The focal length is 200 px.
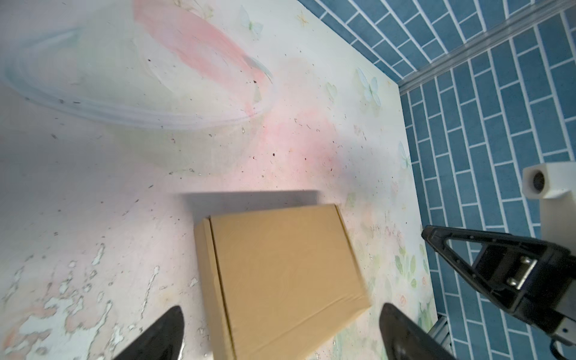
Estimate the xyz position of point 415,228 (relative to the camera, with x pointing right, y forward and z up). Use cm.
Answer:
(40.3, 60.0, -8.8)

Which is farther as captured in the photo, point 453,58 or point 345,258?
point 453,58

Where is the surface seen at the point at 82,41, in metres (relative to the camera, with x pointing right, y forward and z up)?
(-0.181, 0.186, 0.134)

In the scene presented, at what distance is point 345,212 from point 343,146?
133mm

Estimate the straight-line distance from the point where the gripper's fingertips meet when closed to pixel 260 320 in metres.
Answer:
0.111

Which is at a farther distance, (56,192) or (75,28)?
(75,28)

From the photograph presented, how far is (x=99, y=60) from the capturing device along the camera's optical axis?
191mm

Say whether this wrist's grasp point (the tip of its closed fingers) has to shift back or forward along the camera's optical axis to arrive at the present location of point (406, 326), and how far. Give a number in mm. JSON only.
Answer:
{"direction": "back", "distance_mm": 19}

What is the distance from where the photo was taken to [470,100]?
1.977 ft

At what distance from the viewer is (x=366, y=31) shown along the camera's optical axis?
52.2 centimetres

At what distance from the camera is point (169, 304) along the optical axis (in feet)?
0.639

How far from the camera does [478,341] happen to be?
22.77 inches

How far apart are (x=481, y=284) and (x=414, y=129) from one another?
0.672 meters

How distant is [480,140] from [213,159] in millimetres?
750

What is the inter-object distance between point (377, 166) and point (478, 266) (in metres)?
0.325

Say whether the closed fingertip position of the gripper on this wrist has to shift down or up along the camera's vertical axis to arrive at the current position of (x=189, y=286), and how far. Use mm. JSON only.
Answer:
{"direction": "down", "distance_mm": 35}

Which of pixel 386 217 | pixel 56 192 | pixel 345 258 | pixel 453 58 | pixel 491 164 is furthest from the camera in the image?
pixel 453 58

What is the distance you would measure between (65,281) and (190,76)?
0.730 ft

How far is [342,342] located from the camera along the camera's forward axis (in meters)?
0.334

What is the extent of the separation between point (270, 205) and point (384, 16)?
0.533m

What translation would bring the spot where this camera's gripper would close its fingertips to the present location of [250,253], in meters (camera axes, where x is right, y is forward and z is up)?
(-0.030, 0.110, -0.003)

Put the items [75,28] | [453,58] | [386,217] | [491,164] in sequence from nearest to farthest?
[75,28] < [386,217] < [491,164] < [453,58]

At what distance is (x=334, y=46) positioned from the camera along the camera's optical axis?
467mm

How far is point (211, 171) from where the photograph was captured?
0.240 metres

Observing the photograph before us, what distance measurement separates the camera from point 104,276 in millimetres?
171

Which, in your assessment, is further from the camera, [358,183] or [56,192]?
[358,183]

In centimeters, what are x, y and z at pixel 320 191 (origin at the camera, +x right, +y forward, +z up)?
(7.1, 35.6, 0.7)
